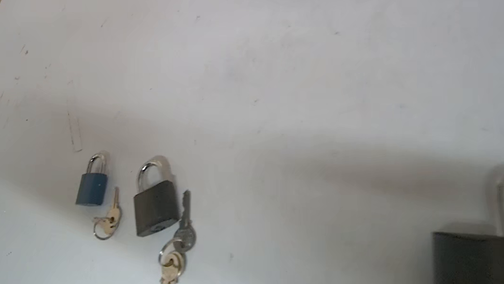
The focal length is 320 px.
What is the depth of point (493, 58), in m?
0.169
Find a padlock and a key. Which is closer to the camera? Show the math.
Padlock: at (156, 207), depth: about 22.5 cm
Key: at (108, 221), depth: about 25.2 cm
Compare the depths: 22.5 < 25.2
Closer to the camera: padlock
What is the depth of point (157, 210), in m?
0.224
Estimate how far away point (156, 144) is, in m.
0.260
